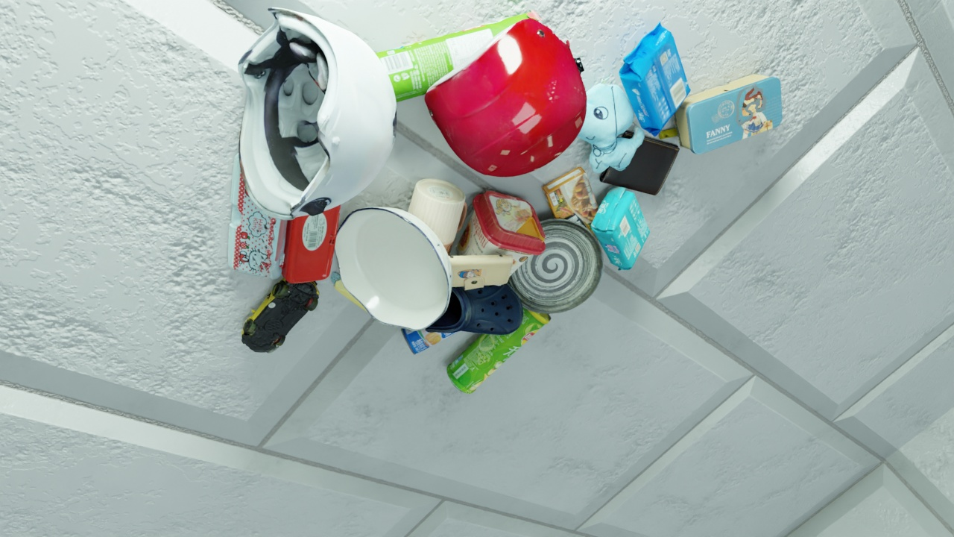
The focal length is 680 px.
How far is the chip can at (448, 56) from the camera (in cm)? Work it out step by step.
Edge pixels: (381, 60), (539, 18)
Real span parallel to the image plane ≈ 21.9 cm
Span in pixels = √((539 - 381)² + (60 - 18)²) = 163 px
Depth = focal length · real span / span in pixels = 680 · 21.9 / 163 = 91.4 cm
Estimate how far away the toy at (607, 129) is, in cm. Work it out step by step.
Edge pixels: (601, 83), (601, 173)
Real span parallel to the image plane ≈ 14.2 cm
Span in pixels = 173 - 83 = 90 px
Depth = focal length · real span / span in pixels = 680 · 14.2 / 90 = 107.3 cm
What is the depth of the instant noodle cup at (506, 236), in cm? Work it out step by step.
Edge pixels: (467, 221), (545, 247)
Real span parallel to the image plane ≈ 13.3 cm
Span in pixels = √((545 - 467)² + (247 - 221)²) = 82 px
Depth = focal length · real span / span in pixels = 680 · 13.3 / 82 = 110.3 cm
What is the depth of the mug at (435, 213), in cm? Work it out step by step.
Edge pixels: (422, 179), (448, 253)
Real span parallel to the image plane ≈ 12.3 cm
Span in pixels = √((448 - 422)² + (253 - 179)²) = 78 px
Depth = focal length · real span / span in pixels = 680 · 12.3 / 78 = 107.2 cm
